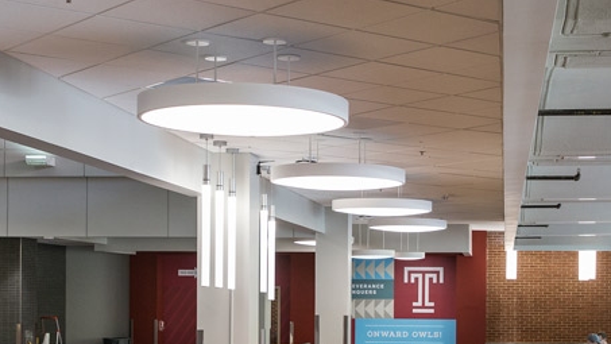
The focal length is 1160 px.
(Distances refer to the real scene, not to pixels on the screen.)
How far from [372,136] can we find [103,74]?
321cm

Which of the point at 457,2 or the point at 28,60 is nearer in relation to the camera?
the point at 457,2

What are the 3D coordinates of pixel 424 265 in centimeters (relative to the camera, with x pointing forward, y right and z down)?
(2532, 256, 201)

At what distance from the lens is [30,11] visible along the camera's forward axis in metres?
5.43

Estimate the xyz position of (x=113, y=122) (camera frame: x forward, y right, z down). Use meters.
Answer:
(8.20, -1.36, -0.35)

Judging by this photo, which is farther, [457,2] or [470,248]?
[470,248]

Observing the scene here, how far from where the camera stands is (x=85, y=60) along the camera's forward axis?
661cm

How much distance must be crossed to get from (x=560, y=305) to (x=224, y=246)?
1674cm

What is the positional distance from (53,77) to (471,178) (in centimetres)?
683

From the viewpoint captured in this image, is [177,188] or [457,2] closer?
[457,2]

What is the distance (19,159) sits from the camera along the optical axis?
1435 centimetres

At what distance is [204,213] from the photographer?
9.15 metres

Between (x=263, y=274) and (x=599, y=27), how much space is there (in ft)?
23.8

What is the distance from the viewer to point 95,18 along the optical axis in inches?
220

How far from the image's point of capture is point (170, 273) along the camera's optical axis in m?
21.2

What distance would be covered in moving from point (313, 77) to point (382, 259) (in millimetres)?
18451

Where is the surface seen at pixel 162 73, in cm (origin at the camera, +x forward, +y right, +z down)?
(701, -87, -60)

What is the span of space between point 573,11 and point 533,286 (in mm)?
21653

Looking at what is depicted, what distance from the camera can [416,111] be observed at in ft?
27.4

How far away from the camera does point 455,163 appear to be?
38.1 ft

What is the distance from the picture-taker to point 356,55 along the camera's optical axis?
21.2ft

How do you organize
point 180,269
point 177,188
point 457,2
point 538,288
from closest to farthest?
point 457,2, point 177,188, point 180,269, point 538,288

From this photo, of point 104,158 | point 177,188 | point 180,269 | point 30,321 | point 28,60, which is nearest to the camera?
point 28,60
